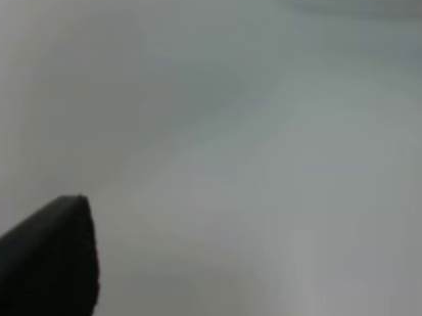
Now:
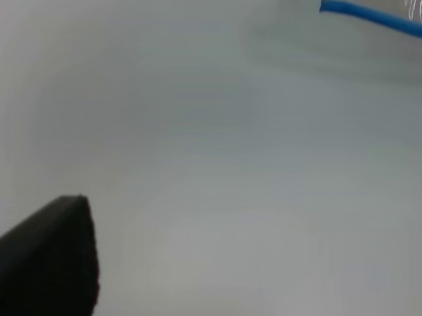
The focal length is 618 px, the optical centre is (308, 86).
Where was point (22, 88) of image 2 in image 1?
[5, 11]
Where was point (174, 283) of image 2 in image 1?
[165, 205]
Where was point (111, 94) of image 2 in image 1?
[99, 17]
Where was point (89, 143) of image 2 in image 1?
[75, 66]
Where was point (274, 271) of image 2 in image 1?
[270, 193]
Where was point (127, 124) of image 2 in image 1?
[115, 47]
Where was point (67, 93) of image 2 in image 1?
[52, 16]
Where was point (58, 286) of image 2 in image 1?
on the gripper
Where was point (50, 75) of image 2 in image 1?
out of view
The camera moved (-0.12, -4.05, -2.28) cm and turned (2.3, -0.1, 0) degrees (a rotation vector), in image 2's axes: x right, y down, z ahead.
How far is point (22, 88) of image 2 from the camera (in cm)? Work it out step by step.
Same point in image 1: (5, 11)
Lens distortion: too large to triangulate
Estimated depth ≈ 51.1 cm
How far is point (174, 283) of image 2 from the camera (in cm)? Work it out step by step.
Same point in image 1: (165, 205)
Lens distortion: small
Without the rotation = (165, 205) rotated by (-2.3, 0.1, 0) degrees = (165, 231)
Shift in y = 231 - 283 = -52 px
Pixels from centre = 231 - 86 = 145 px
Depth = (focal length * move down - pixels from centre * move ahead) / shift = (618 * (-4.05) - 145 * (-2.28)) / (-52) = (-2502.9 - (-330.6)) / (-52) = -2172.3 / (-52) = 41.8 cm
